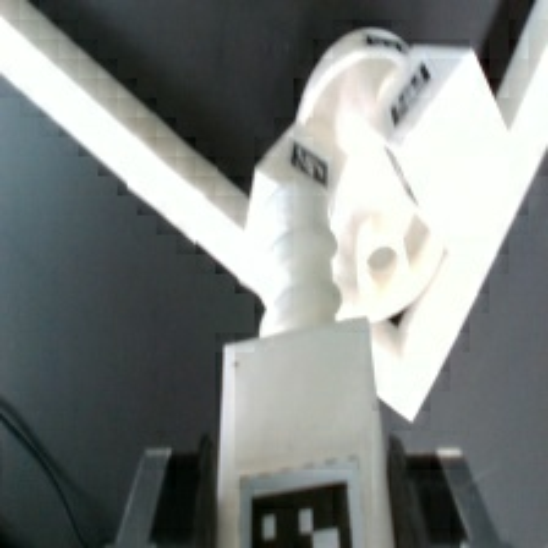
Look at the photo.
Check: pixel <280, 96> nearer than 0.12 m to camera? no
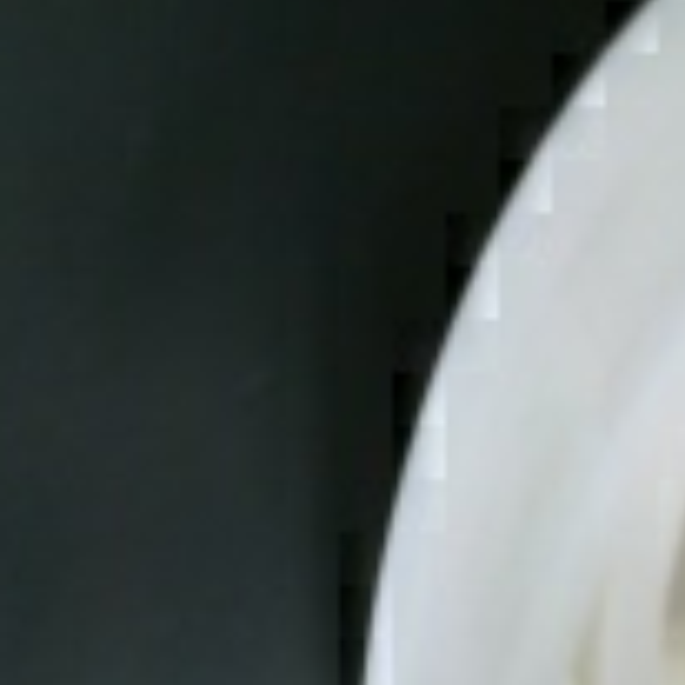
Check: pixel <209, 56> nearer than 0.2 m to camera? yes
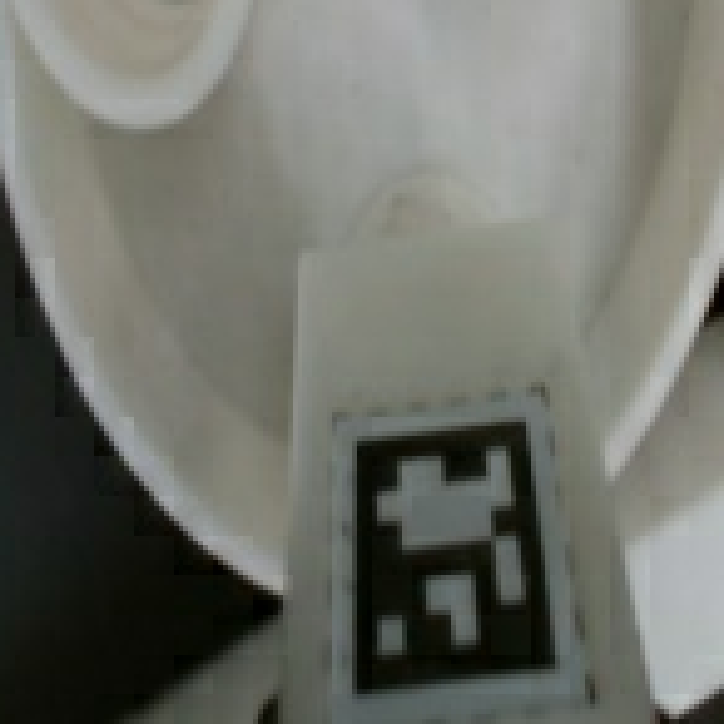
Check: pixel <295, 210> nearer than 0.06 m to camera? no
